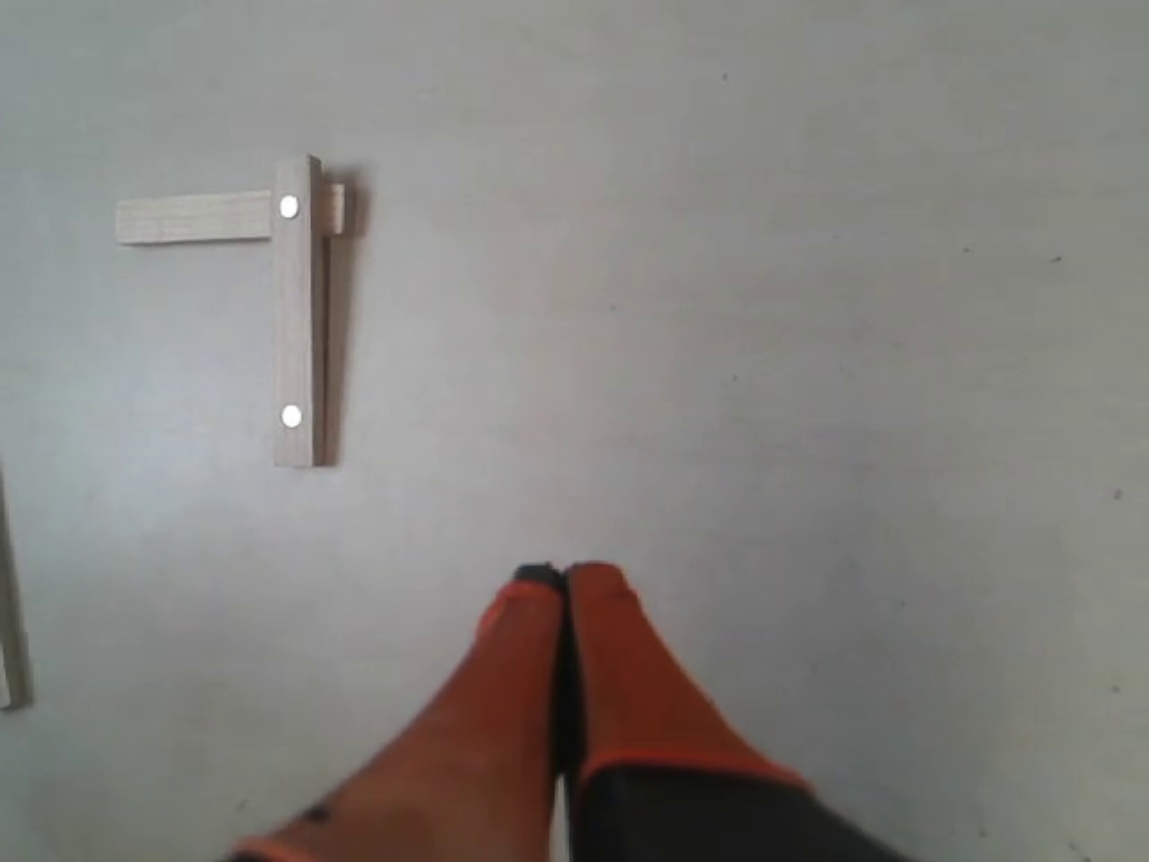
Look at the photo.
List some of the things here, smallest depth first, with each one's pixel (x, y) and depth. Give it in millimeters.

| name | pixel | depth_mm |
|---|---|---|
| wooden stick | [297, 239] | 310 |
| wooden stick | [230, 216] | 328 |

